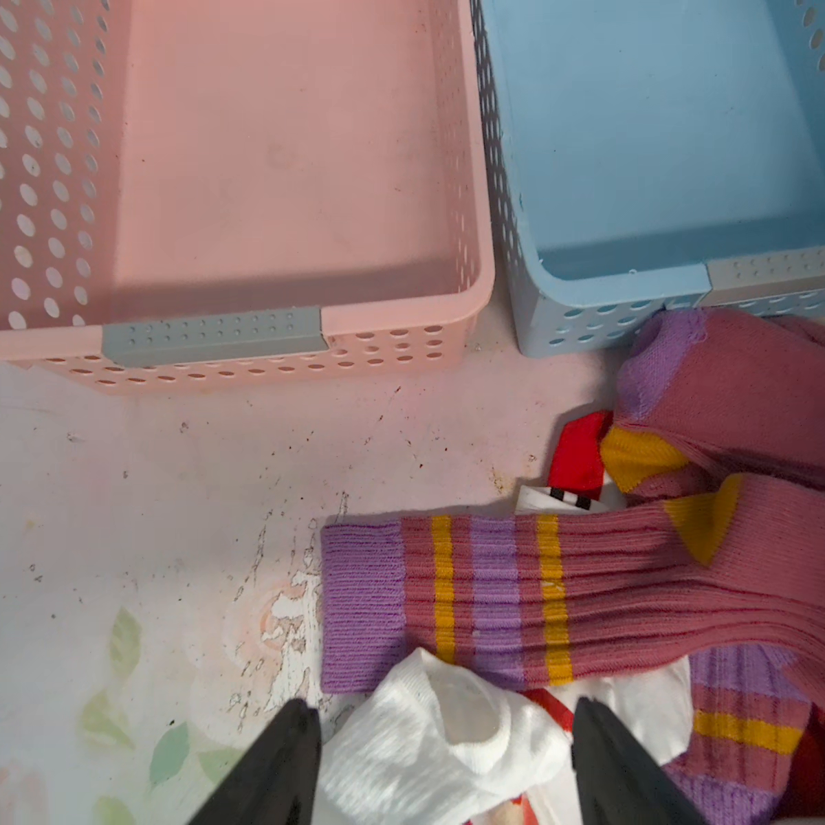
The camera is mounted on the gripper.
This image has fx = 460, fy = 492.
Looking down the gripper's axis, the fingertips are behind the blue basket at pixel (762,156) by 24.9 centimetres.
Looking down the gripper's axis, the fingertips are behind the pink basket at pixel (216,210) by 23.4 centimetres.
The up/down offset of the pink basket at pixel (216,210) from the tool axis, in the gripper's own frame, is 7.8 centimetres up.
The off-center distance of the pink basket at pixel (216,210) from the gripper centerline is 13.4 centimetres to the left.
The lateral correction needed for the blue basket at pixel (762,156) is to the right.
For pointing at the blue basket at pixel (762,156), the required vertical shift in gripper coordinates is up.
